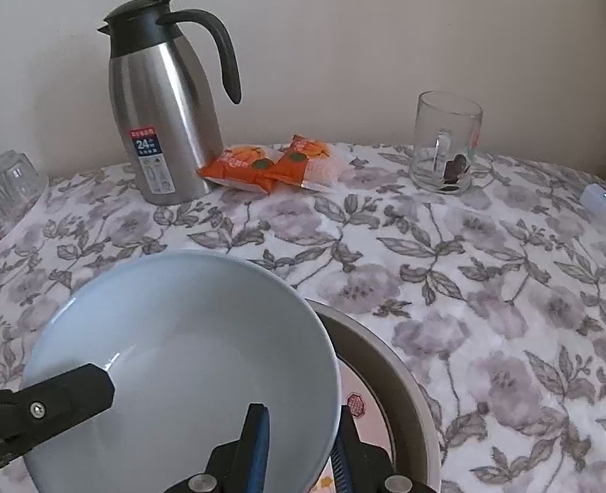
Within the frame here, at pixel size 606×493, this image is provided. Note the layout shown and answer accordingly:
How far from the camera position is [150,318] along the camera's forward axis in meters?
0.145

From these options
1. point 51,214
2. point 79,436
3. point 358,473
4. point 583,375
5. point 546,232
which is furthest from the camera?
point 51,214

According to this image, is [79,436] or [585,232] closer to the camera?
[79,436]

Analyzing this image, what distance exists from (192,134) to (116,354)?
33.8 cm

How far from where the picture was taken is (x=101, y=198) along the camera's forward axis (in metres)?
0.504

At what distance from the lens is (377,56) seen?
0.483 metres

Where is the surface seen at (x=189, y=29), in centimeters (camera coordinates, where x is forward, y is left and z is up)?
(45.5, 16.1, 33.5)

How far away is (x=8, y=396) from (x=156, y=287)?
79mm

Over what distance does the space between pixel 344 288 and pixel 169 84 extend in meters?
0.303

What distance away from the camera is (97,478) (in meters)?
0.099

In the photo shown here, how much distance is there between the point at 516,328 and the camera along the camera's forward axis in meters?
0.286

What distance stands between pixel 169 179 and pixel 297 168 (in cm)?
16.0

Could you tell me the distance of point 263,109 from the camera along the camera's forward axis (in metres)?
0.547

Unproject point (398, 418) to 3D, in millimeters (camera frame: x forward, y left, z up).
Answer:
(183, -55, -95)

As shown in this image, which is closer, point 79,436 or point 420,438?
point 79,436

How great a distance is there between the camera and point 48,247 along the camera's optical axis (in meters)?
0.433

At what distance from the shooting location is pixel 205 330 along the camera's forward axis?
14.8 centimetres

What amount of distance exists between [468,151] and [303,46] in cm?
27.6

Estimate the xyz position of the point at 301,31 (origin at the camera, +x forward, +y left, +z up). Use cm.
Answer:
(46.6, 0.0, 32.0)

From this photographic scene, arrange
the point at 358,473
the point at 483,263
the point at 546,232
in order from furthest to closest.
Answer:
1. the point at 546,232
2. the point at 483,263
3. the point at 358,473

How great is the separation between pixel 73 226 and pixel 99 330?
0.419m

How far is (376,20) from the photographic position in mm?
447

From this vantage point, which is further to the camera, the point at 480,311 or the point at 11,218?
the point at 11,218
